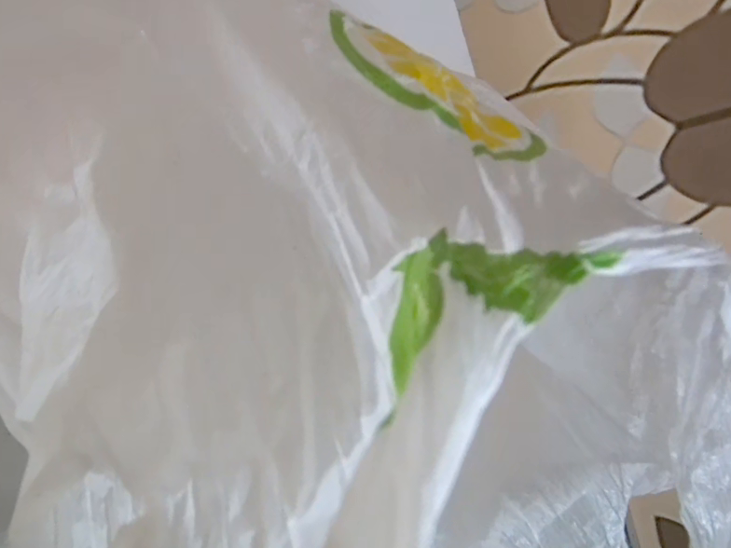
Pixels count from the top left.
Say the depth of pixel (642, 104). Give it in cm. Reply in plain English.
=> That's 65.0 cm.
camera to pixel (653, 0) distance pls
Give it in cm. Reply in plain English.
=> 61.9 cm or so.
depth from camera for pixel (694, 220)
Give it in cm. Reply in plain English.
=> I'd say 66.0 cm.
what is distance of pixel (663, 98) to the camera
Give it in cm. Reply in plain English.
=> Somewhere near 64.1 cm.
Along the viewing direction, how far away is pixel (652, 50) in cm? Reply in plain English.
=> Looks like 63.3 cm.
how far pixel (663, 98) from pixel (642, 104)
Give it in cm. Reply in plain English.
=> It's about 1.6 cm.
